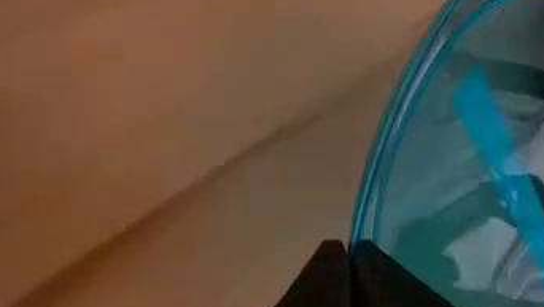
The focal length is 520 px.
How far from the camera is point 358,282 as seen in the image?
83 mm

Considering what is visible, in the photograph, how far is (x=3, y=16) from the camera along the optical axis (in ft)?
0.376

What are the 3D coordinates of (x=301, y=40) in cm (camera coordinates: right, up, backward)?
(0.9, 3.4, -15.5)

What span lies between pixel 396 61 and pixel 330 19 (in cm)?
3.1

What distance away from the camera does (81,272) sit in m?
0.125

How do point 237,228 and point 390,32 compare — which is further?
point 390,32

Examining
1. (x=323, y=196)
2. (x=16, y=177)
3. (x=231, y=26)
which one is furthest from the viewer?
(x=323, y=196)

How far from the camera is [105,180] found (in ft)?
0.418

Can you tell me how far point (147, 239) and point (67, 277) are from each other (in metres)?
0.020

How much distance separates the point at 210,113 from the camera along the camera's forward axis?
0.141m

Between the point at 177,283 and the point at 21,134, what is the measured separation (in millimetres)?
54

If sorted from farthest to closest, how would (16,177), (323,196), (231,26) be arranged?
(323,196) > (231,26) > (16,177)

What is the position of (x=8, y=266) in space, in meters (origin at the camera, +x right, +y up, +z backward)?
(-0.058, -0.025, -0.117)

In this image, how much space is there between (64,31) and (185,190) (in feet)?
0.157

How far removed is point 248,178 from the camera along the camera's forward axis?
0.149 m

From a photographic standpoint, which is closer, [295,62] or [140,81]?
[140,81]

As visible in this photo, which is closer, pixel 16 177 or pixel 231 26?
pixel 16 177

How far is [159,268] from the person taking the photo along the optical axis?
135 millimetres

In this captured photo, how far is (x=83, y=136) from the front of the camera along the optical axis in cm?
12.4

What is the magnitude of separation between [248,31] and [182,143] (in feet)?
0.121

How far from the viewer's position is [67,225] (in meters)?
0.123

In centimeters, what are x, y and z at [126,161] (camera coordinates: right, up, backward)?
(-3.6, -0.2, -13.0)

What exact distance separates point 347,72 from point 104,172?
0.267ft
